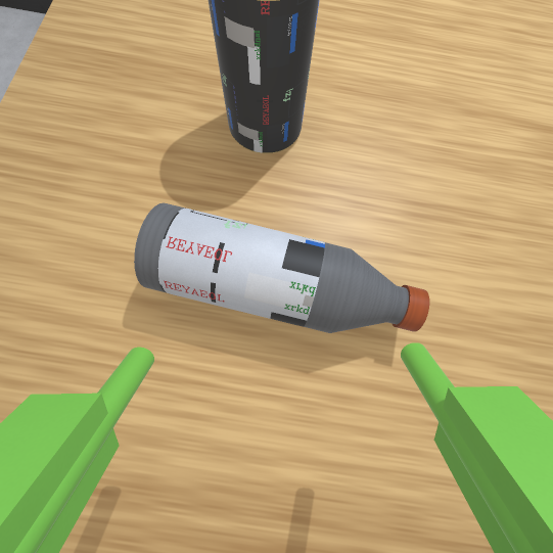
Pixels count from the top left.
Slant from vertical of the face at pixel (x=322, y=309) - 47 deg
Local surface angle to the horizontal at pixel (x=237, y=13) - 90 deg
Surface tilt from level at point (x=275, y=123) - 90 deg
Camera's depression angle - 73 deg
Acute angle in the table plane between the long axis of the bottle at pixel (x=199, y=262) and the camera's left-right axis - 14 deg
